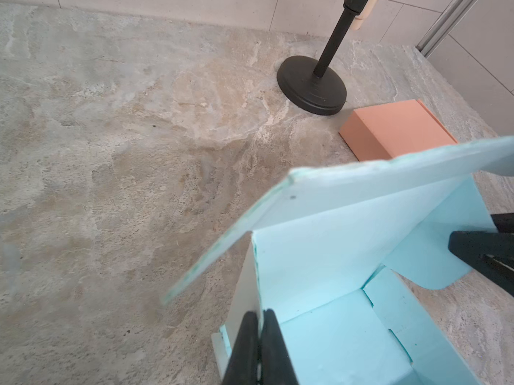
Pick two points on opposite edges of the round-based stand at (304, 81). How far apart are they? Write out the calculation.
Real size ≈ 11.1 cm
Endpoints: (279, 67), (343, 104)
Apparent size = √((343 - 279)² + (104 - 67)²) = 74 px
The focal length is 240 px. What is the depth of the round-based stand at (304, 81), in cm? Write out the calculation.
Depth = focal length × real size / apparent size = 240 × 11.1 / 74 = 36.0 cm
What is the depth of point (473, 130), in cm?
48.9
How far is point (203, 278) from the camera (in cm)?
20.5
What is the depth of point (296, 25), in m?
0.495
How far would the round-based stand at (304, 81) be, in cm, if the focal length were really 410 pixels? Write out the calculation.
Depth = focal length × real size / apparent size = 410 × 11.1 / 74 = 61.5 cm
